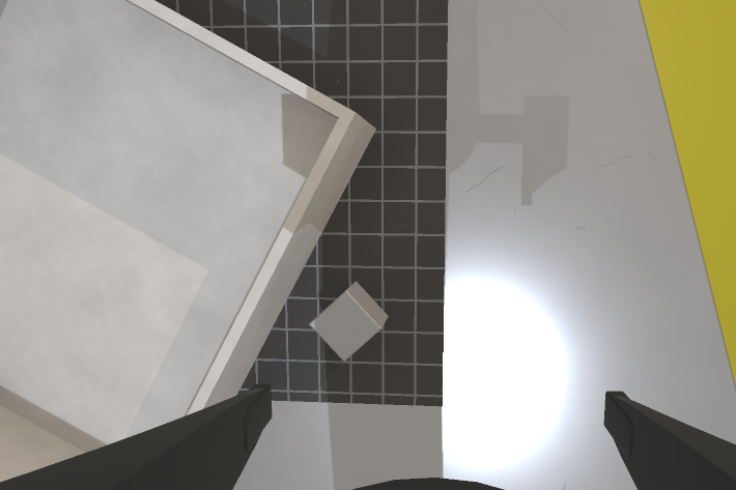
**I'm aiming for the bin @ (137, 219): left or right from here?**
left

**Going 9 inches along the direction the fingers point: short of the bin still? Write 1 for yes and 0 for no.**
0

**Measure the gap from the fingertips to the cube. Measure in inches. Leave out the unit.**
5.6

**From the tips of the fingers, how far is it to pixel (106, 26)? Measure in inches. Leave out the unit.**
12.5

